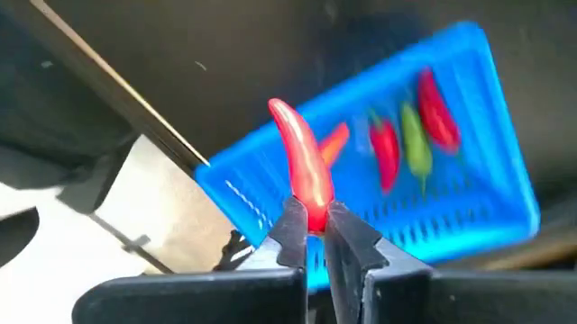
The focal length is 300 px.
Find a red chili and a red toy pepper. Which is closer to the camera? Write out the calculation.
Red chili: pixel (311, 181), depth ≈ 10.4 cm
Red toy pepper: pixel (381, 131), depth ≈ 19.1 cm
Comparison: 10.4 < 19.1
Closer: red chili
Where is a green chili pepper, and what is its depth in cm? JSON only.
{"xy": [417, 151], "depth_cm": 17.9}
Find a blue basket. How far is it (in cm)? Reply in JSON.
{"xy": [473, 215], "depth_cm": 17.2}
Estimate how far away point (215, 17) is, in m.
0.180
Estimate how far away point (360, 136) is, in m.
0.199
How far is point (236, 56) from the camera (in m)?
0.190
